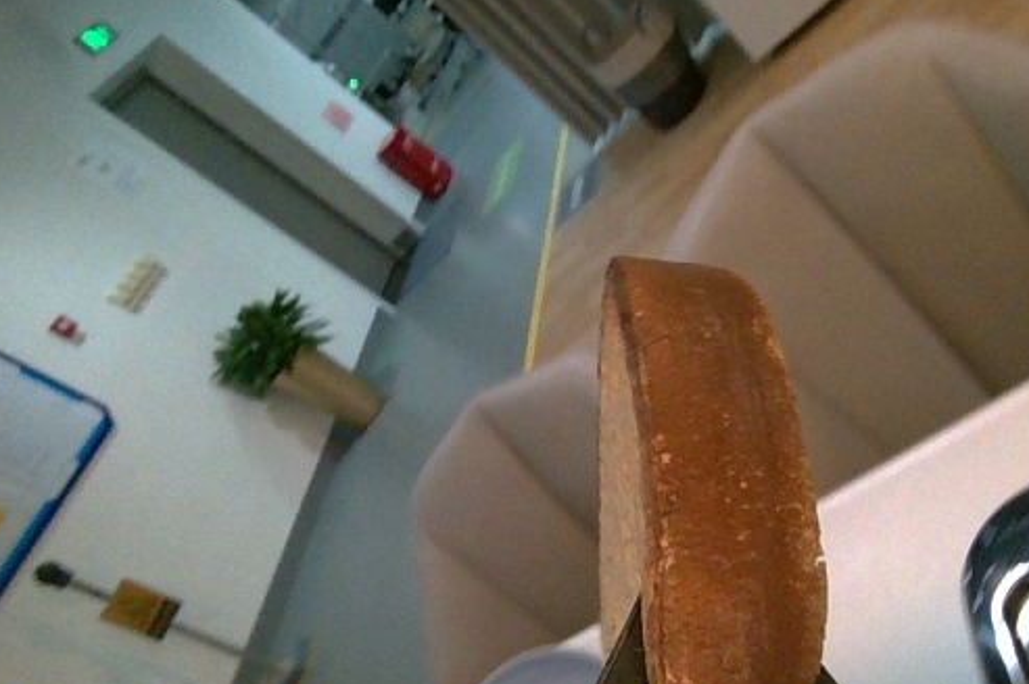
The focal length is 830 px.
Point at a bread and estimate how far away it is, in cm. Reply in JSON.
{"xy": [710, 526], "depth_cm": 7.9}
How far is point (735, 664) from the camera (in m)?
0.074
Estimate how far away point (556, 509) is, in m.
0.948
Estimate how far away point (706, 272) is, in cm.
10.3
